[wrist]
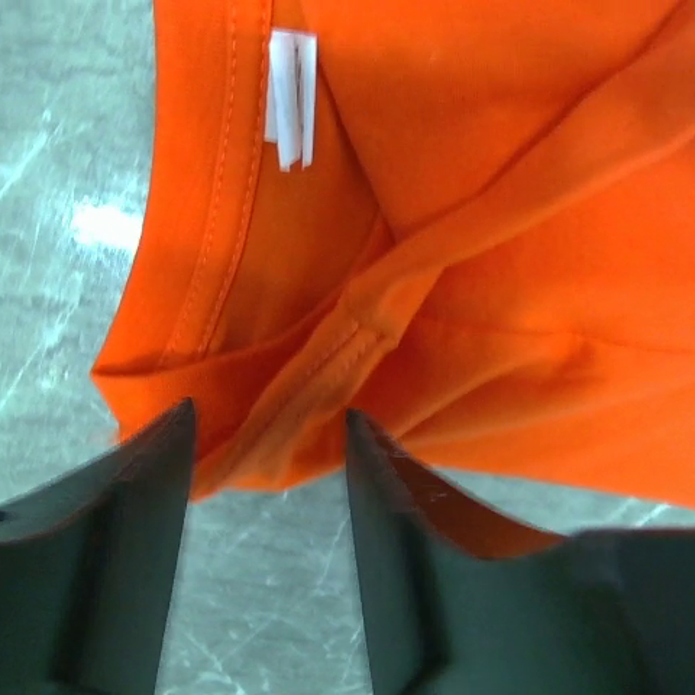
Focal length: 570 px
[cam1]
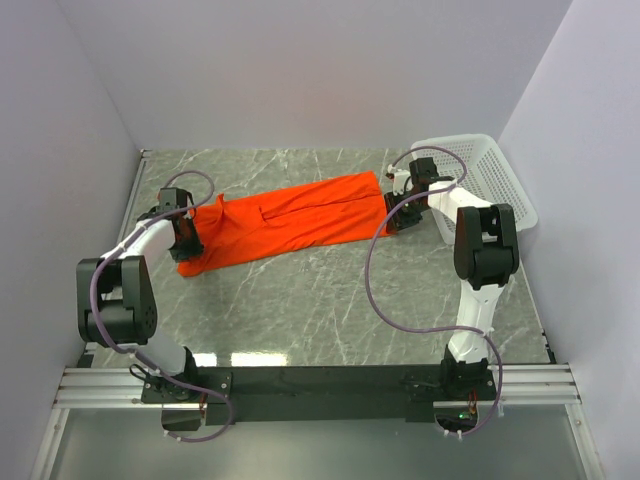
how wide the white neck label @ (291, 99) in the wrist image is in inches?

0.4 inches.

